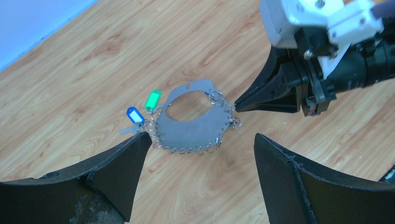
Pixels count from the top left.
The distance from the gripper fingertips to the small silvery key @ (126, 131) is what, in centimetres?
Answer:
About 29.1 cm.
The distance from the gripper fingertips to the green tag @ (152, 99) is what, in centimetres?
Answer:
About 27.9 cm.
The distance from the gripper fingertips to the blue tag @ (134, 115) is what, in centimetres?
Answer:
About 28.3 cm.
